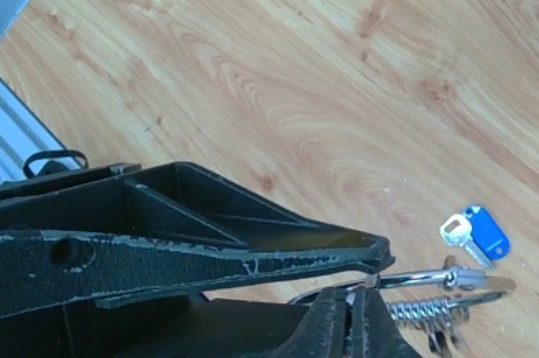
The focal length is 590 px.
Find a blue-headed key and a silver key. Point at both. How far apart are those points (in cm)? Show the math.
Blue-headed key: pixel (491, 239), depth ≈ 47.3 cm
Silver key: pixel (456, 228), depth ≈ 48.3 cm
Difference across the image ≈ 2.8 cm
Depth difference = 48.3 - 47.3 = 1.0 cm
Distance = √(difference across the image² + depth difference²) = √(2.8² + 1.0²) = 3.0 cm
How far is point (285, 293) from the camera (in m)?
0.518
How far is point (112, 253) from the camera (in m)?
0.141
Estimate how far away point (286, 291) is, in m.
0.517
